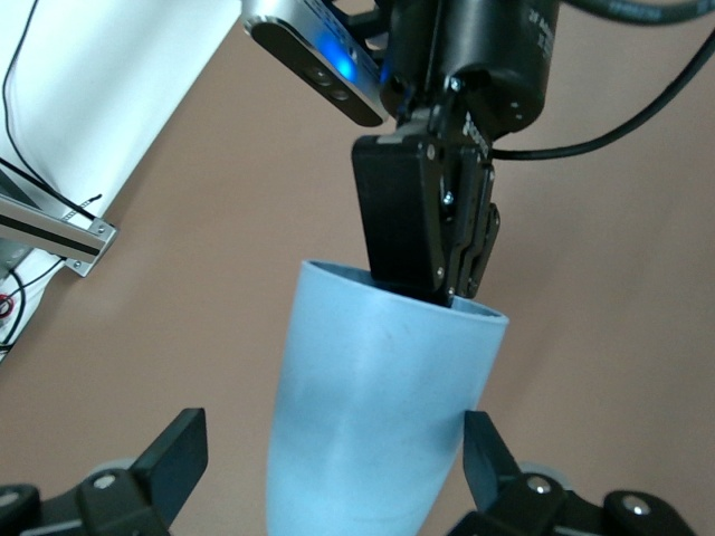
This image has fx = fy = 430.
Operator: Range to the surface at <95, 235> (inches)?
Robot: 24.0
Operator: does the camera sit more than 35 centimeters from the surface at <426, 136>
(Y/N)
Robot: N
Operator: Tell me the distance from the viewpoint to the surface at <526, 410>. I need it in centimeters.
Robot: 50.7
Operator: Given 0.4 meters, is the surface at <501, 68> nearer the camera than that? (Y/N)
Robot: Y
